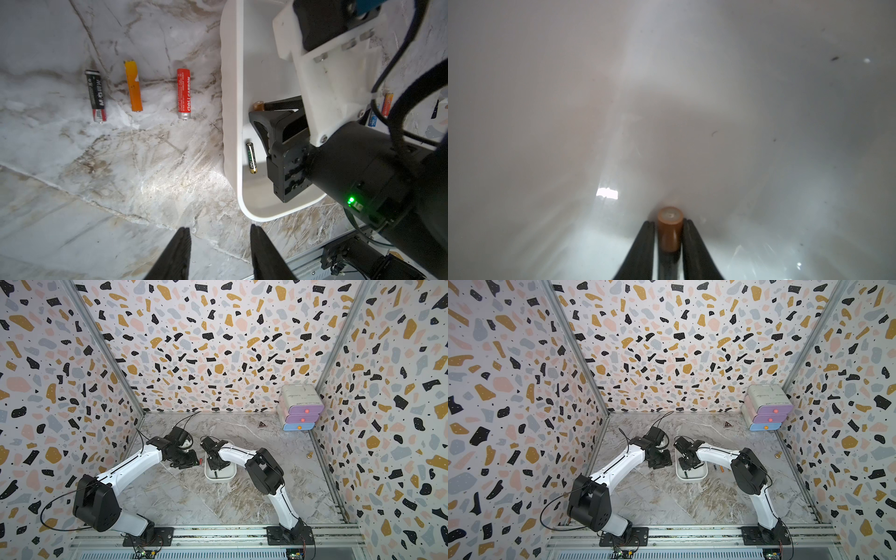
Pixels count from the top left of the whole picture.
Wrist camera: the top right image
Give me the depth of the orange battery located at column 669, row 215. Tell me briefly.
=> The depth of the orange battery located at column 669, row 215 is 86 millimeters.
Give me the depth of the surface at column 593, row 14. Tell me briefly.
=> The depth of the surface at column 593, row 14 is 72 millimeters.
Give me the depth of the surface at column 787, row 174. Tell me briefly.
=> The depth of the surface at column 787, row 174 is 87 millimeters.
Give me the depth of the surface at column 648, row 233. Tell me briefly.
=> The depth of the surface at column 648, row 233 is 82 millimeters.
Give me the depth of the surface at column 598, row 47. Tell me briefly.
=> The depth of the surface at column 598, row 47 is 74 millimeters.
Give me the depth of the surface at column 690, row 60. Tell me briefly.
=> The depth of the surface at column 690, row 60 is 76 millimeters.
